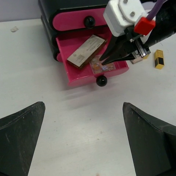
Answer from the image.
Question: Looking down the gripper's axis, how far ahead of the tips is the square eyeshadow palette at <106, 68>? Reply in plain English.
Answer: Approx. 22.5 cm.

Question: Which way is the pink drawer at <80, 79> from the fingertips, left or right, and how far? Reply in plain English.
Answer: I'd say 1.6 cm to the left.

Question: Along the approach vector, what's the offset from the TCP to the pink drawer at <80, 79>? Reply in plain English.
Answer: That'd be 16.8 cm.

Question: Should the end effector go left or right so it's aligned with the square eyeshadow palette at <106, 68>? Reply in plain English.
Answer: Right, no doubt.

